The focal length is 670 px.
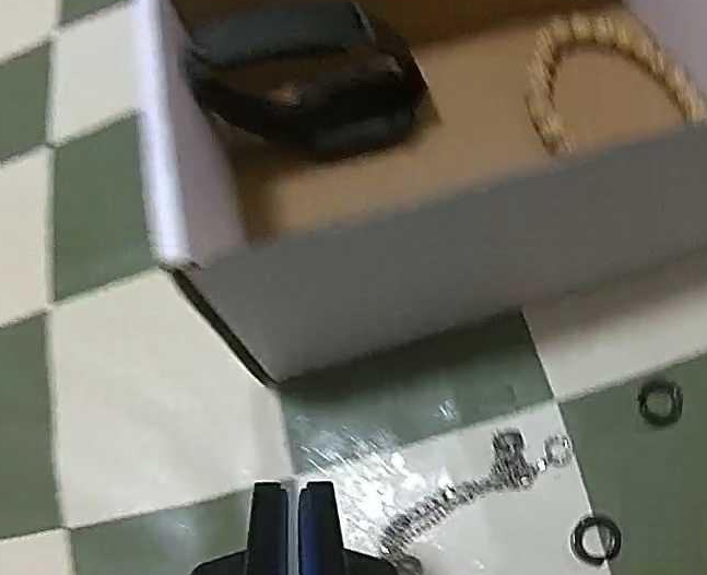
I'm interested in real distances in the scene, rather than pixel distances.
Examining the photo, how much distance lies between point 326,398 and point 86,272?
0.10 meters

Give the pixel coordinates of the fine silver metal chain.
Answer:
(457, 496)

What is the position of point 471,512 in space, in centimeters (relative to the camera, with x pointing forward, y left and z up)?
(17.0, -3.2, -5.9)

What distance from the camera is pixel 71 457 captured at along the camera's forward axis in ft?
0.64

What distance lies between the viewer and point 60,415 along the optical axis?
20.1 cm

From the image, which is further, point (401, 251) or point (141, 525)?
point (141, 525)

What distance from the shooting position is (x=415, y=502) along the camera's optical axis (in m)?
0.17

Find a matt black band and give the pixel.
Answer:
(309, 86)

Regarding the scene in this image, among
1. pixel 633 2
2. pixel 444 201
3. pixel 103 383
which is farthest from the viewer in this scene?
pixel 633 2

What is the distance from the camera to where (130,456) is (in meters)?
0.19

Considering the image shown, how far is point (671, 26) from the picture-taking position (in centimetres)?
21.8

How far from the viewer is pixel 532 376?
0.18m

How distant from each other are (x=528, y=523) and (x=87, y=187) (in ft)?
0.65

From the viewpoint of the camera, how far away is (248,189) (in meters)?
0.23

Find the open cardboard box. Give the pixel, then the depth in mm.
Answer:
(511, 283), 177 mm

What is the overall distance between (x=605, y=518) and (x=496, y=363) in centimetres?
5.4

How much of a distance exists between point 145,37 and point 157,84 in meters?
0.02

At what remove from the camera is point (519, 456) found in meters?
0.17

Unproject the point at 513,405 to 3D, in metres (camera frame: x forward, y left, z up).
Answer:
(0.182, -0.045, -0.032)

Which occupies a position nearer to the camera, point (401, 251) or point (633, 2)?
point (401, 251)
